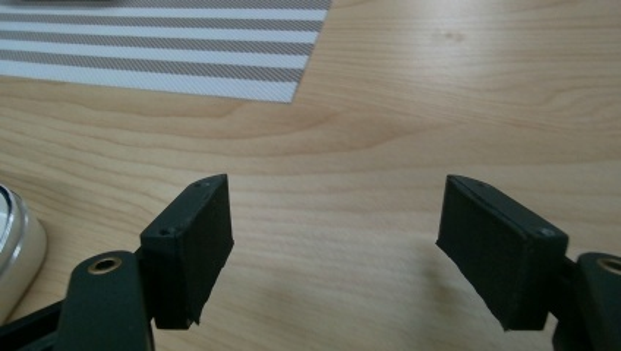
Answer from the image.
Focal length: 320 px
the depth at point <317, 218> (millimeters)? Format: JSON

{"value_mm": 132}

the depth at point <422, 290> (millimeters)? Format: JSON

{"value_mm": 112}

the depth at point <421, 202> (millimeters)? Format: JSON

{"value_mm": 129}

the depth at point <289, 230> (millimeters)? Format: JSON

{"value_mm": 132}

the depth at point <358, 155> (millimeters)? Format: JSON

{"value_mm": 145}

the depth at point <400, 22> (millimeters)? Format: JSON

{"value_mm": 188}

